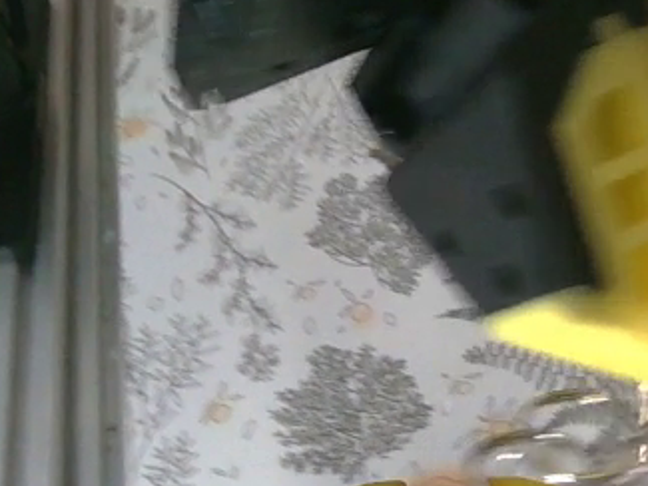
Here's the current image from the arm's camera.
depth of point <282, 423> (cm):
32
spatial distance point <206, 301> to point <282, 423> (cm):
7
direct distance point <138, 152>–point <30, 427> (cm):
15
